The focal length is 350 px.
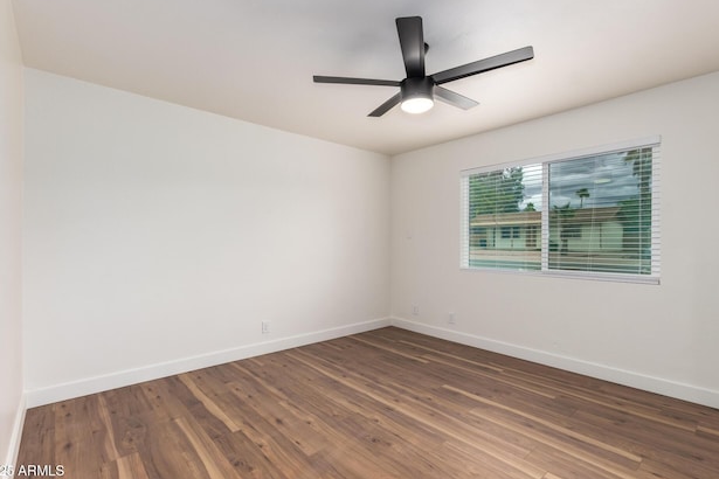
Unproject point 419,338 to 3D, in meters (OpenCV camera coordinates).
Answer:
(0.79, 1.30, 4.59)

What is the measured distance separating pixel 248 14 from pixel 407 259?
3688 millimetres

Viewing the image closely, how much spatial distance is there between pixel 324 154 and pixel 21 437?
12.2 feet

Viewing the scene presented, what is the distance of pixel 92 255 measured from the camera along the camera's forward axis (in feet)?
9.45

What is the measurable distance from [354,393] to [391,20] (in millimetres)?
2723

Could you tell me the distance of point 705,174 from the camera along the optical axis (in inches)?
109

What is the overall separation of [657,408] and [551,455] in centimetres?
129

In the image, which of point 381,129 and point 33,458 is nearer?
point 33,458

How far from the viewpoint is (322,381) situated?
10.4 ft

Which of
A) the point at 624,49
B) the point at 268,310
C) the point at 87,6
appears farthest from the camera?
the point at 268,310

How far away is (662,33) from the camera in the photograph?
2.21 m

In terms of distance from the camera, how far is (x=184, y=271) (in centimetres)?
337

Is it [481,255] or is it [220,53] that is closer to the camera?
[220,53]

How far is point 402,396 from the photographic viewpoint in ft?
9.39

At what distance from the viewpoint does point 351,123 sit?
382 cm

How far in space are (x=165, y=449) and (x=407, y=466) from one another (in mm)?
1464

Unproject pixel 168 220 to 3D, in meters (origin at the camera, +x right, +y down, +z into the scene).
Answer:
(-1.80, -0.18, 3.28)

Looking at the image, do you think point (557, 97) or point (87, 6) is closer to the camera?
point (87, 6)

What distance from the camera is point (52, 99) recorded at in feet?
8.90

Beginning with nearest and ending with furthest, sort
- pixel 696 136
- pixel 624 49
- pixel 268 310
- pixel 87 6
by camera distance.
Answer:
pixel 87 6 < pixel 624 49 < pixel 696 136 < pixel 268 310

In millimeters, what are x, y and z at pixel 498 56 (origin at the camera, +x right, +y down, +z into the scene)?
(776, -1021, 1970)

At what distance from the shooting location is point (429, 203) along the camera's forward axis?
4.76 meters

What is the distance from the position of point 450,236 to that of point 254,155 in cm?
258
